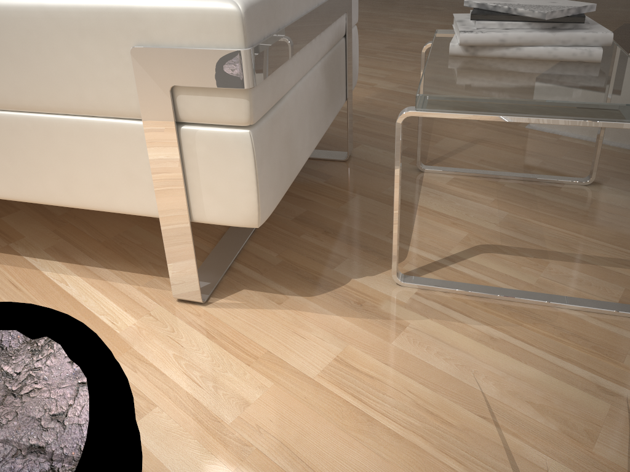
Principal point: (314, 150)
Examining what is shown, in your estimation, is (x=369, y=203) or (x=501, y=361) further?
(x=369, y=203)

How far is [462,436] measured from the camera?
0.76m

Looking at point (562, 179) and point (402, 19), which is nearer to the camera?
point (562, 179)

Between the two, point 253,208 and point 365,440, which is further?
point 253,208

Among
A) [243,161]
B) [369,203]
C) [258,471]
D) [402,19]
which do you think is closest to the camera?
[258,471]

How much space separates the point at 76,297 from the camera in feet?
3.52

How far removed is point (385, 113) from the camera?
199 cm

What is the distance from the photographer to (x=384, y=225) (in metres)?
1.28

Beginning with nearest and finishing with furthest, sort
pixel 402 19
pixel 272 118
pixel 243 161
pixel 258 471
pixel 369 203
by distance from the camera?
pixel 258 471, pixel 243 161, pixel 272 118, pixel 369 203, pixel 402 19

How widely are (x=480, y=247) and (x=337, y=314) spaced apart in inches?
15.0

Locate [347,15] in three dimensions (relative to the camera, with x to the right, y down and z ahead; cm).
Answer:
(9, -36, 144)

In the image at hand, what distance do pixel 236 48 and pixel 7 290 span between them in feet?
2.42

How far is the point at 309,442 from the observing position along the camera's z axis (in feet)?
2.50

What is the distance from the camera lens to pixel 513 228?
4.10 feet

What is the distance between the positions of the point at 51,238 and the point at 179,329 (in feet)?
1.63

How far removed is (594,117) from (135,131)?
2.45ft

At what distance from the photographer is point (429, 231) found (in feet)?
4.10

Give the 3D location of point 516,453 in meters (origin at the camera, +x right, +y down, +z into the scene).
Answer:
(0.28, 0.42, 0.74)

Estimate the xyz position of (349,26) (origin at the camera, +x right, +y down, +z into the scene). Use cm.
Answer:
(10, -34, 148)

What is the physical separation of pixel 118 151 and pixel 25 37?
0.79ft

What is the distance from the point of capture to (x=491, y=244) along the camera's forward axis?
1191 mm

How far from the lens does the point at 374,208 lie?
1.35m

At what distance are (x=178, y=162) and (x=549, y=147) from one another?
1.21 metres
